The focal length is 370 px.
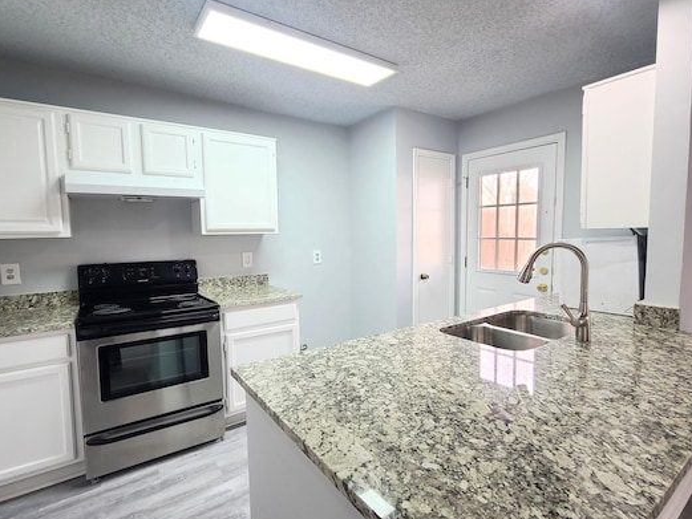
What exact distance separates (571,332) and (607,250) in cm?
58

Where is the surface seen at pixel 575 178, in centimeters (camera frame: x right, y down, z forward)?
(170, -60, 277)

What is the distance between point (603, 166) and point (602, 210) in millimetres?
223

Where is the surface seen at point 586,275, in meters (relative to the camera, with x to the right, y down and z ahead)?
(0.90, 0.06, 1.40)

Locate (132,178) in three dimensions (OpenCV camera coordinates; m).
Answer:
(-1.35, -0.51, 2.25)

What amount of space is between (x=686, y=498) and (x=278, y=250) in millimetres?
2935

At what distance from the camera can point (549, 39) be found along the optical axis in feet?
6.83

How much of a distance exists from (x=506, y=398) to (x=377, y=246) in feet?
7.88

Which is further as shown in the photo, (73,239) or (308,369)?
(73,239)

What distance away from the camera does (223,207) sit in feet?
8.53

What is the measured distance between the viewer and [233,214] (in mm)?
2646

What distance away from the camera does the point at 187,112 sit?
2.72 metres

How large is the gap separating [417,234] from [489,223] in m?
0.66

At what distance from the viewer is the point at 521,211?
3.10 metres

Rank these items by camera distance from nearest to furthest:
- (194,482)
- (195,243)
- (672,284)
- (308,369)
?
1. (308,369)
2. (672,284)
3. (194,482)
4. (195,243)

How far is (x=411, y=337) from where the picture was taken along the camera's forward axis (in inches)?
58.8

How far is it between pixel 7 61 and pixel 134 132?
79cm

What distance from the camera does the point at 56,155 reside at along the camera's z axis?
6.68ft

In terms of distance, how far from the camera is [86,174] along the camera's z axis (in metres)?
2.11

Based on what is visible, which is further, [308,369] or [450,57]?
[450,57]

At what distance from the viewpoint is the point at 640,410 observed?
35.0 inches

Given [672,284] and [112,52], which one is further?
[112,52]

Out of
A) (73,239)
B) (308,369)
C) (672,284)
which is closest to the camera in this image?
(308,369)
